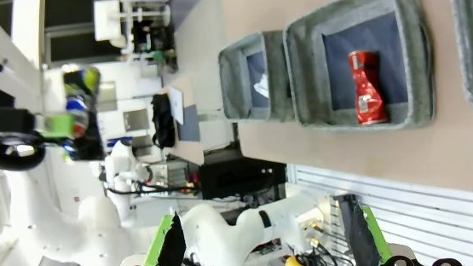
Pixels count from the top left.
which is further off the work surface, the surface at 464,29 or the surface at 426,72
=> the surface at 464,29
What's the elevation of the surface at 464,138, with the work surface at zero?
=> about 0.0cm
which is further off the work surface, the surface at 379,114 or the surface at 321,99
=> the surface at 379,114
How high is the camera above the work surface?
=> about 45.0cm
